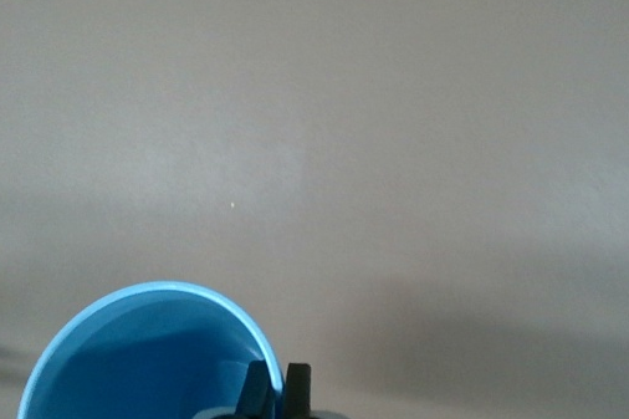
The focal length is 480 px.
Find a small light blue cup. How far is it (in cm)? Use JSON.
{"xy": [160, 352], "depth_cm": 18.6}
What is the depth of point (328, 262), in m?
0.399
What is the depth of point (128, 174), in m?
0.424
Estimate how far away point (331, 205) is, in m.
0.398
